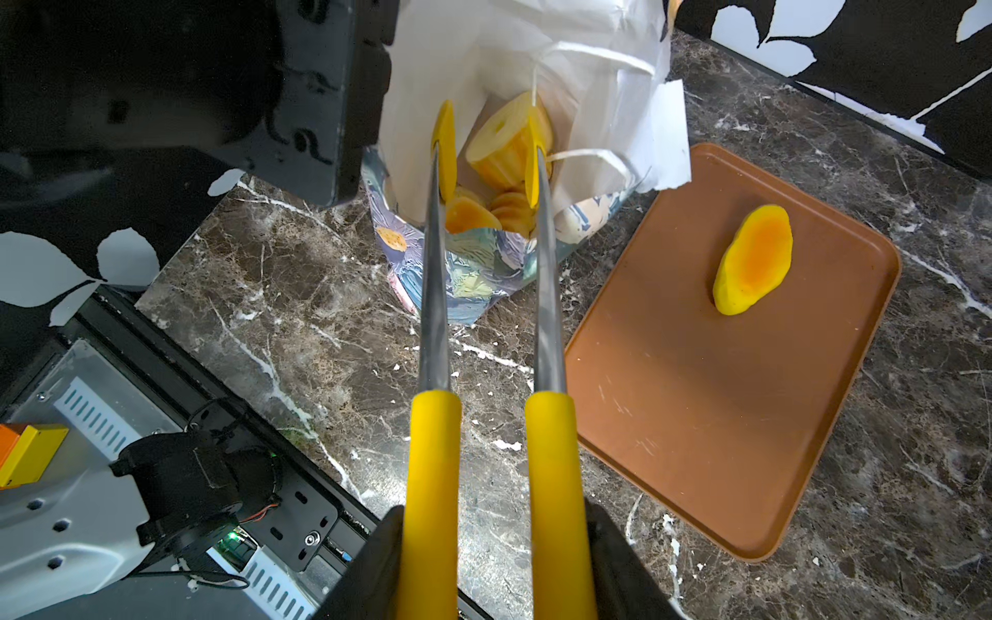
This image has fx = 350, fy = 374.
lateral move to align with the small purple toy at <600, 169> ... not in this picture
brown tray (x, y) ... <698, 386>
